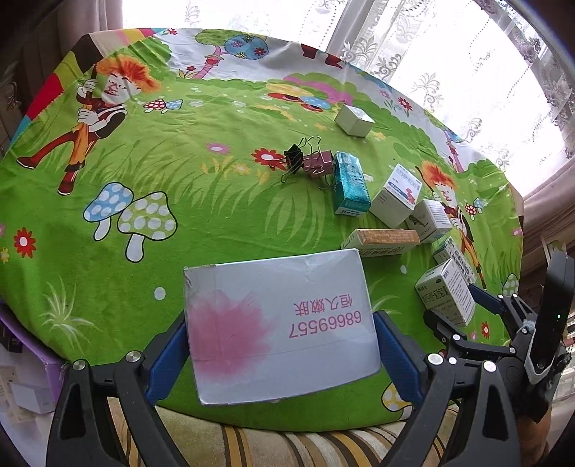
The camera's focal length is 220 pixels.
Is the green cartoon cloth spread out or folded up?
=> It is spread out flat.
Guess how far the spot at (105, 302) is from the lens. Round it.
=> around 13 centimetres
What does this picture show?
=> A black robot gripper holds a white box with a pink patch and printed text above a green cartoon cloth, with several small boxes and some binder clips lying beyond it.
Checking: how far is the green cartoon cloth at (180, 222) from my camera right now? Round it.
=> around 17 centimetres
Between the small silver box at (354, 120) and the green cartoon cloth at (180, 222), how far is it? Round it.
=> around 27 centimetres
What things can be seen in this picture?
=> Small boxes, binder clips, a green cartoon cloth, a striped cloth, a lacy white curtain and black robot grippers.
